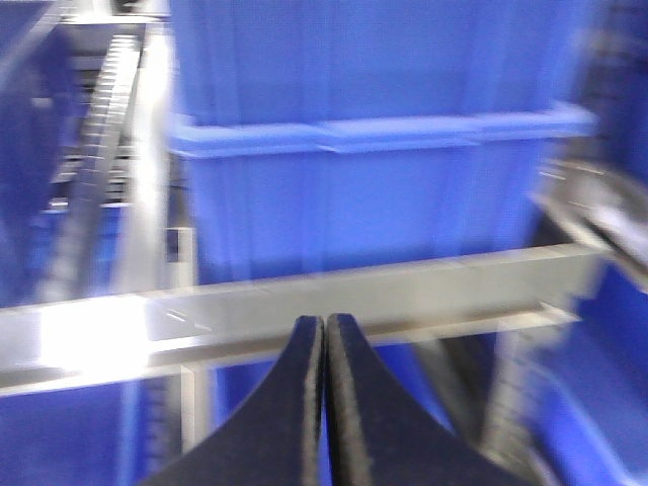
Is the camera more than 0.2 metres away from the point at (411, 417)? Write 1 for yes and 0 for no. 0
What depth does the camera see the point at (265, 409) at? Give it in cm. 7.7 centimetres
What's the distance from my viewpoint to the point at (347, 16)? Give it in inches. 15.3 inches
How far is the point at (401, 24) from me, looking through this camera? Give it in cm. 40.0 centimetres
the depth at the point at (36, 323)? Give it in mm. 451 millimetres
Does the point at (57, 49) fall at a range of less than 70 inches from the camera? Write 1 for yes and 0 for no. 1
